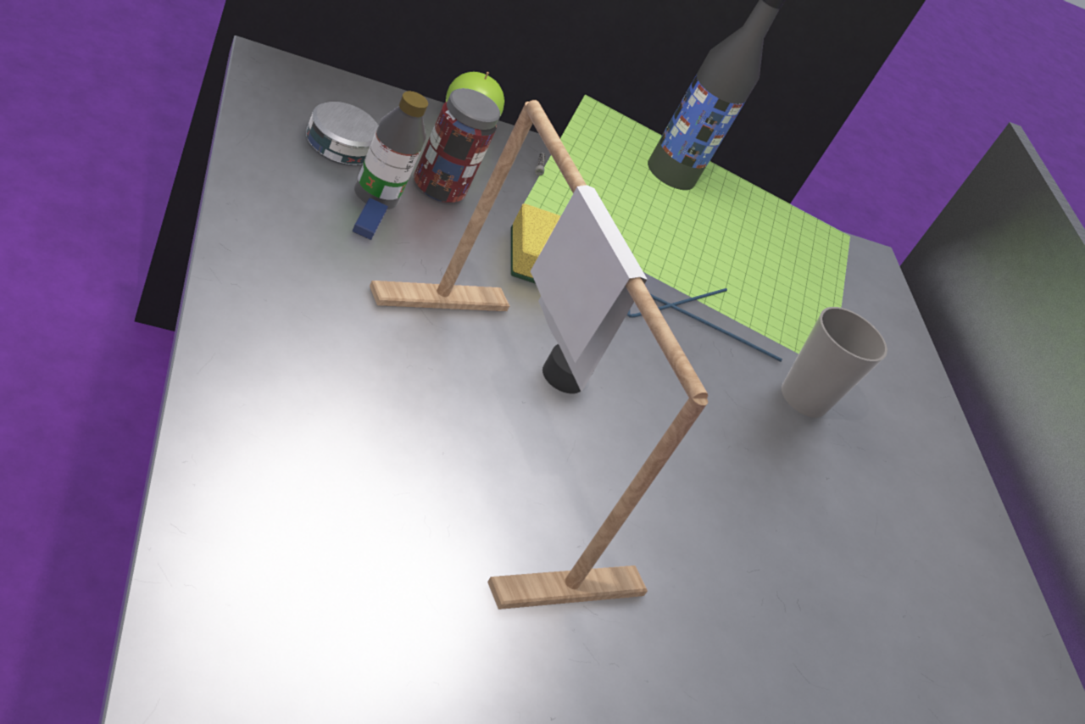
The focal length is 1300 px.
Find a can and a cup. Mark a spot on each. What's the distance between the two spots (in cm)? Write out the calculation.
Can: pixel (341, 132), depth ≈ 153.0 cm
Cup: pixel (831, 363), depth ≈ 150.5 cm
Offset in the image plane ≈ 63.0 cm
Depth offset = 153.0 - 150.5 = 2.5 cm
Straight-line distance = √(offset in the image plane² + depth offset²) = √(63.0² + 2.5²) = 63.0 cm
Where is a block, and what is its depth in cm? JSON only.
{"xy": [370, 219], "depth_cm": 147.1}
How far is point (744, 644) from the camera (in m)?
1.252
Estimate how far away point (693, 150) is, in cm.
179.1
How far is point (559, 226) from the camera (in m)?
1.212
